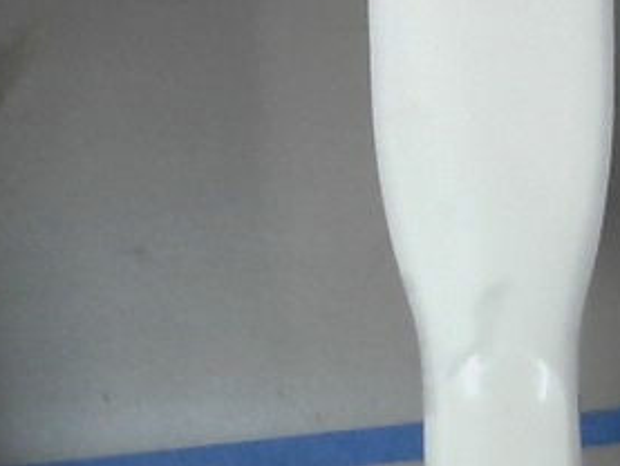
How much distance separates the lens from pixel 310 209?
291 mm

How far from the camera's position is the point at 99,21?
309 millimetres

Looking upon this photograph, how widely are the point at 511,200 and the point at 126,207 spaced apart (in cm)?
16.6

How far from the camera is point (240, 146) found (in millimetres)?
297

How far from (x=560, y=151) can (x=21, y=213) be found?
0.630 feet

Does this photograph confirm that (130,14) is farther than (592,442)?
Yes

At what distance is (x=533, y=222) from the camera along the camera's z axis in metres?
0.156

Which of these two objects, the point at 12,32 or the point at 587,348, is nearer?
the point at 587,348

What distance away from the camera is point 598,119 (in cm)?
16.0

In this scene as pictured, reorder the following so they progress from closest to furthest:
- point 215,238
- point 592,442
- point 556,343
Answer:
1. point 556,343
2. point 592,442
3. point 215,238

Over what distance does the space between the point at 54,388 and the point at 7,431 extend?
18 mm

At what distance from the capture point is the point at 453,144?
15.9 centimetres

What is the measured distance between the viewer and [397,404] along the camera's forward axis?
279mm

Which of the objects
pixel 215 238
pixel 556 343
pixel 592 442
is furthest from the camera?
pixel 215 238

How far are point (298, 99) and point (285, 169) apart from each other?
0.020m

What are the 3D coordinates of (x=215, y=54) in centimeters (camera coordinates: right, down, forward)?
(-2.6, -5.0, 30.1)

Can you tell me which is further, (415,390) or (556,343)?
(415,390)

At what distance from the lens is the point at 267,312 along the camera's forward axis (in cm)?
29.0

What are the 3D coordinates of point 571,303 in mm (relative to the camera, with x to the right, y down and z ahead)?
(40, 11, 157)

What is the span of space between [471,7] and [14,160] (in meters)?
0.185

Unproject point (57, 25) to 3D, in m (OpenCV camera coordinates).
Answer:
(-0.072, -0.059, 0.312)

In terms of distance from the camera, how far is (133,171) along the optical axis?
0.991 ft
